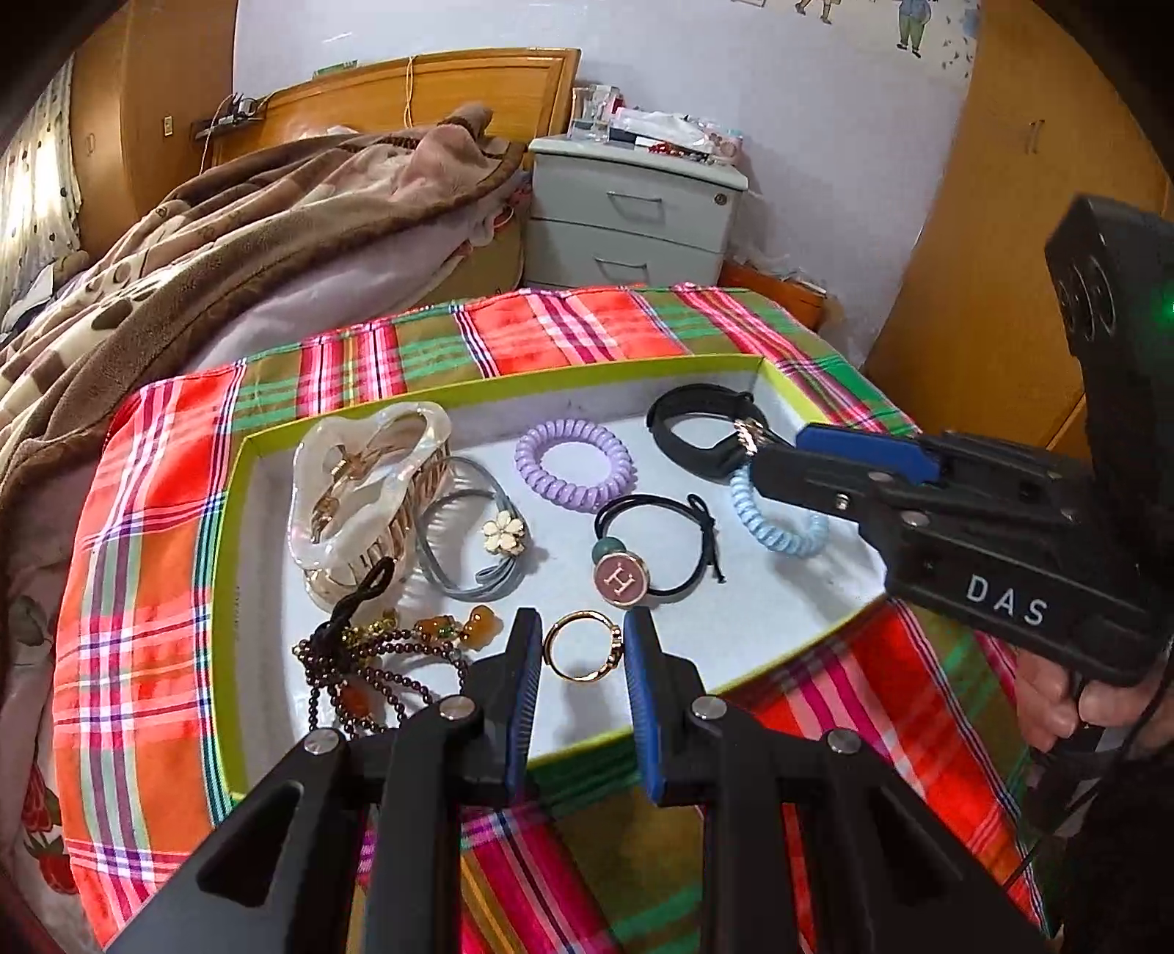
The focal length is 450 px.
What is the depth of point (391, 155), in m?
0.680
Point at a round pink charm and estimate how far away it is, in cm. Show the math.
Pixel: (621, 574)
Edge pixels: (601, 558), (642, 599)
Size in pixels = √((642 - 601)² + (599 - 558)²) = 58 px
Physical size ≈ 2.1 cm
Depth = focal length × physical size / size in pixels = 450 × 2.1 / 58 = 16.3 cm
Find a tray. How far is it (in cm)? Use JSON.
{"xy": [776, 604], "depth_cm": 17.2}
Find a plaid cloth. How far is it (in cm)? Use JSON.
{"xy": [577, 869], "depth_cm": 10.5}
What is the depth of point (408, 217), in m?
0.460
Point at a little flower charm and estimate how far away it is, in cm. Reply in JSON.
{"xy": [503, 531], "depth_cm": 16.2}
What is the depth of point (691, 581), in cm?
16.9
